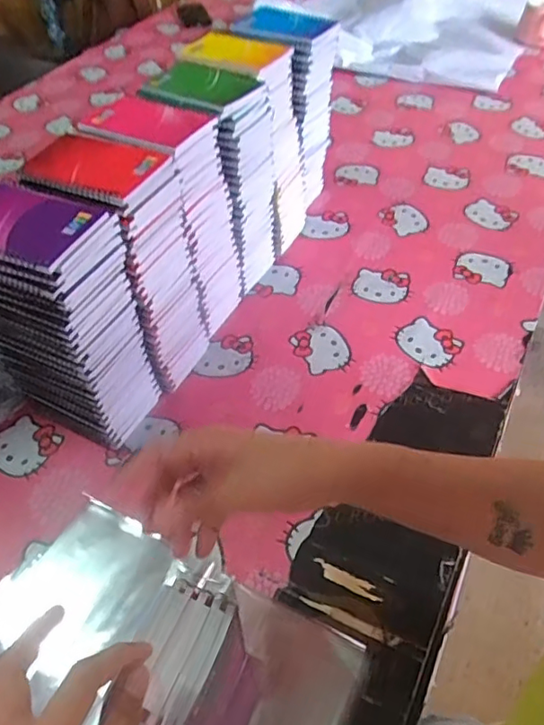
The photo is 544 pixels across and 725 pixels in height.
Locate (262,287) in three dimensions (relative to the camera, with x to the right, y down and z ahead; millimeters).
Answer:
(-14, -111, 838)

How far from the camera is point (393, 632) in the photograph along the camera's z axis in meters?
0.52

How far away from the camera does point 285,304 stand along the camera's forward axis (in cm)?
81.0

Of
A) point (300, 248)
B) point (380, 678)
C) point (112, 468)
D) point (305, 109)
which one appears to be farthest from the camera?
point (300, 248)

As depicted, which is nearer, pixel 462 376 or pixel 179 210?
pixel 179 210

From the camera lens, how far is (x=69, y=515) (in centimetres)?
60.8

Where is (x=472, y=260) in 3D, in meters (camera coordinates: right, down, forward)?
(0.306, -0.156, 0.866)

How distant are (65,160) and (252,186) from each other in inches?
9.18

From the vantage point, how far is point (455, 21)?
4.870 feet

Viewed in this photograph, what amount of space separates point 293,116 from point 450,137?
18.30 inches

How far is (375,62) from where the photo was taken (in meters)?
1.30

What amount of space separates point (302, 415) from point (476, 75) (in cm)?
102.6

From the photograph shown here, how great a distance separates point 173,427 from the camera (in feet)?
2.22

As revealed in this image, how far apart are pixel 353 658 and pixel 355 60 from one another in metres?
1.24

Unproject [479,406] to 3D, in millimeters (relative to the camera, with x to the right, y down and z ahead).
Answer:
(249, 52, 681)

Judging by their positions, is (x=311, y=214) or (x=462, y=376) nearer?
(x=462, y=376)

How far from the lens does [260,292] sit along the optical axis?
0.83m

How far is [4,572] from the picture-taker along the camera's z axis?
0.57 m

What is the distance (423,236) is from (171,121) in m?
0.46

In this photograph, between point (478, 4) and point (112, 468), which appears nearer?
point (112, 468)

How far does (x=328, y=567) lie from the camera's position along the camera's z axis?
0.56 m

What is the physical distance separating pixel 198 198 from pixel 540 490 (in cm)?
44.7

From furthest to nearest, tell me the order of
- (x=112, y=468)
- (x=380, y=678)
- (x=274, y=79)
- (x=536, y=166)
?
(x=536, y=166), (x=274, y=79), (x=112, y=468), (x=380, y=678)
